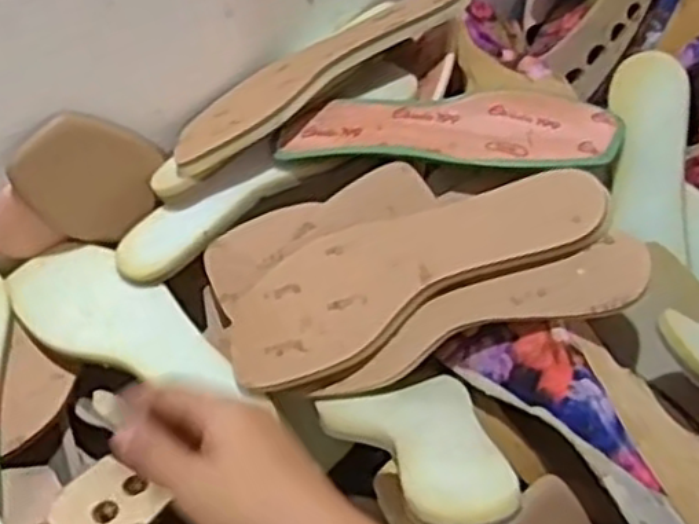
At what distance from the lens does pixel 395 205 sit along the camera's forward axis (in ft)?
1.949

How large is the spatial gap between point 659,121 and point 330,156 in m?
0.220

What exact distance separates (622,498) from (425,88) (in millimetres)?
322

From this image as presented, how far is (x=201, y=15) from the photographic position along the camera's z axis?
635 mm

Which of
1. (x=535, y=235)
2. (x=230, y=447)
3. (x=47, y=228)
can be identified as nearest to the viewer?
(x=230, y=447)

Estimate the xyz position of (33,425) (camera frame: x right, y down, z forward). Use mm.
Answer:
(-212, 110, 608)

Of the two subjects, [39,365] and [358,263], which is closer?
[358,263]

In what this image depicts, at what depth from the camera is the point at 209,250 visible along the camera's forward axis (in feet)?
2.042

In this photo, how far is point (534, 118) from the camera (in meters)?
0.594

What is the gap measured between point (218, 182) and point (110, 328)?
4.98 inches

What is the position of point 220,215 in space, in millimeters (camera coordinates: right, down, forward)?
(-91, -33, 639)

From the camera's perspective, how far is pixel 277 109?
0.625 meters

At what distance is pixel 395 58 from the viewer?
69.9cm

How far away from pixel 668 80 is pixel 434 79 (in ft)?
0.525

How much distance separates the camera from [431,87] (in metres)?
0.650

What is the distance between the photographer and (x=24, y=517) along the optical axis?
0.574 meters

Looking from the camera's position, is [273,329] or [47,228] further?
[47,228]

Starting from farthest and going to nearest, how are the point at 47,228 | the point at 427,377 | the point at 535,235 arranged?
the point at 47,228
the point at 427,377
the point at 535,235

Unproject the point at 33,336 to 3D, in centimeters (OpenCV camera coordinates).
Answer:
(-21.6, 5.1, 62.2)

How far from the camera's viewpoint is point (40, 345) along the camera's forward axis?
24.58 inches

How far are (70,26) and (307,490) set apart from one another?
0.348m

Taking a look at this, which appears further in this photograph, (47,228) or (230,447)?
(47,228)

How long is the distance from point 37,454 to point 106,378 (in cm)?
7.5
